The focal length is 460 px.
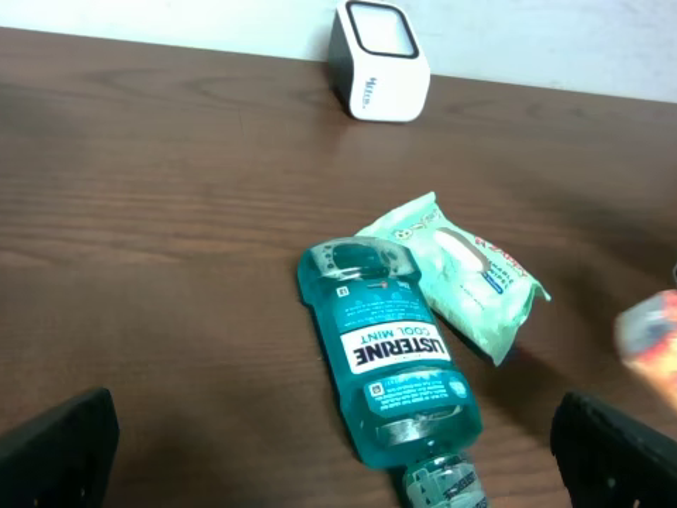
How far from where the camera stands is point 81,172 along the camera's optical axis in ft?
1.091

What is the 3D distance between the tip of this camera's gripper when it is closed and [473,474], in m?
0.148

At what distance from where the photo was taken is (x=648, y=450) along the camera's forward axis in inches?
2.72

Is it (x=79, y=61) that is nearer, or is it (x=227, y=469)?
(x=227, y=469)

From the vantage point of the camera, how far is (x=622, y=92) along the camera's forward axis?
75.9cm

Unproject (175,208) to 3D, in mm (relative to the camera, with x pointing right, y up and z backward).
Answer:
(-118, 33, -328)

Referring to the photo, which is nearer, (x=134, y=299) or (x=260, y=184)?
(x=134, y=299)

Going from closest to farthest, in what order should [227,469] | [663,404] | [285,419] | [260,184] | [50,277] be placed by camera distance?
[227,469] < [285,419] < [50,277] < [663,404] < [260,184]

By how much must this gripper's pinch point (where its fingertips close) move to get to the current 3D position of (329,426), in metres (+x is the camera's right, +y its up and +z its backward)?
(-0.002, -0.055, -0.141)

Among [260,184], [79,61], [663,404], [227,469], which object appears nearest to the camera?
[227,469]

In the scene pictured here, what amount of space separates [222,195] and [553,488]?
28.5cm

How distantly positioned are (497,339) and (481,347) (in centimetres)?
1.1

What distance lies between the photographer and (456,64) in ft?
2.110

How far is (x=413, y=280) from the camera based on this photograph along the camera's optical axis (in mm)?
282

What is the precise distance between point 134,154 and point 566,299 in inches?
14.03

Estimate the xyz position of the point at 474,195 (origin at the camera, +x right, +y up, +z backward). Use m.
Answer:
(0.128, 0.055, -0.432)

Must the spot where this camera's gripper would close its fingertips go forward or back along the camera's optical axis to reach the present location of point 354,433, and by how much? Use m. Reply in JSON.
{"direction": "forward", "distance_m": 0.123}

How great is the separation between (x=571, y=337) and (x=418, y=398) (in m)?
0.169

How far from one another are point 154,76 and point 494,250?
37.3 cm

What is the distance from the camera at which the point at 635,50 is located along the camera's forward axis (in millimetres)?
707

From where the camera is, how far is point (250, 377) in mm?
246

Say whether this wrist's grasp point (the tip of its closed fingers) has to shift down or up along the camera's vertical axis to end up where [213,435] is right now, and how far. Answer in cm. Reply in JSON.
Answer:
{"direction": "down", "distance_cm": 5.4}

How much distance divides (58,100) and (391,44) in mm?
324

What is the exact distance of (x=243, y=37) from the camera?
1.783ft

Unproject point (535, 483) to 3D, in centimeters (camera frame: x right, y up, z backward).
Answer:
(10.3, -12.0, -23.9)

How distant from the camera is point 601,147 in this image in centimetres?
58.7

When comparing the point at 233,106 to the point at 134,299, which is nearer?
the point at 134,299
